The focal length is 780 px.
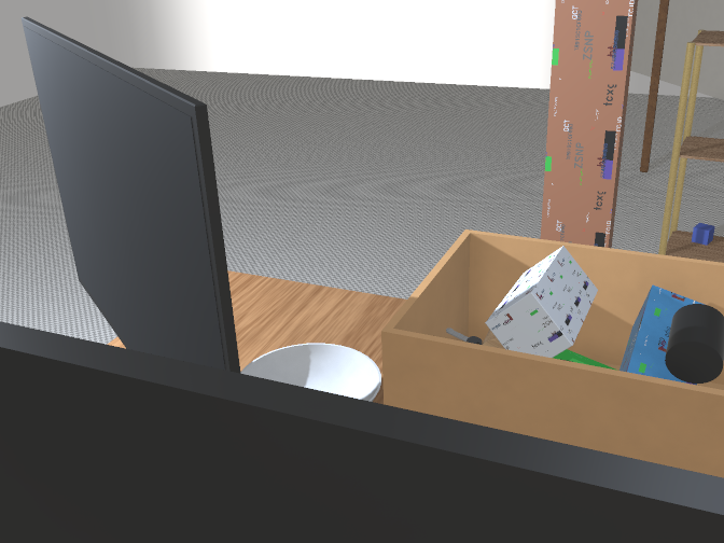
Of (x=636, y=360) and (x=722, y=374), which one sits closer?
(x=636, y=360)

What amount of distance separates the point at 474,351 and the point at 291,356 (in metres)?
0.337

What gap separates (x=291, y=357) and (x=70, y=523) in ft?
2.100

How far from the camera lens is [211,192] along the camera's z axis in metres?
0.515

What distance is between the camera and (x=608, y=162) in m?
2.116

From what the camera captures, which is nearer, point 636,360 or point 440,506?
point 440,506

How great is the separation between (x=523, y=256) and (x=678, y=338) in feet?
0.937

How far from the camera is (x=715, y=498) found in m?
0.274

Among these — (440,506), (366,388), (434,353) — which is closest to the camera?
(440,506)

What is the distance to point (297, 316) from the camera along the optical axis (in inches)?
48.77

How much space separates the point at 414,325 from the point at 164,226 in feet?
1.240

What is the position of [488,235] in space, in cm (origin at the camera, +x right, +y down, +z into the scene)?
(17.3, -4.9, 106.8)

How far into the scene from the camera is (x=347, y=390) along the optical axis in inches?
40.65

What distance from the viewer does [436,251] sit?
2.927 m

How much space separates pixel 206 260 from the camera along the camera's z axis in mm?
550

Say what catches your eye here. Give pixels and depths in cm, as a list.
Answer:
- monitor (137, 199): 67.3 cm
- box (544, 307): 82.4 cm
- cylinder (696, 344): 79.7 cm

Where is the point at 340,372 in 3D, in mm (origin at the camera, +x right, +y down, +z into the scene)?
(-28, 136, 1054)

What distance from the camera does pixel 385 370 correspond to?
86.5 cm
